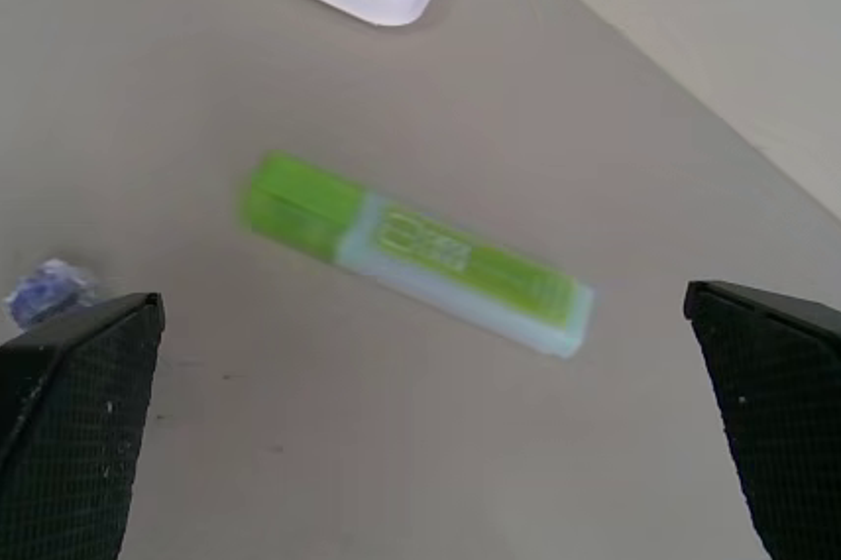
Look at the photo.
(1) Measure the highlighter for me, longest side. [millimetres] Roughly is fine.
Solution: 105 mm
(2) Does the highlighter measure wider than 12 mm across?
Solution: yes
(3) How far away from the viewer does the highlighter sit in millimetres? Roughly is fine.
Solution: 222 mm
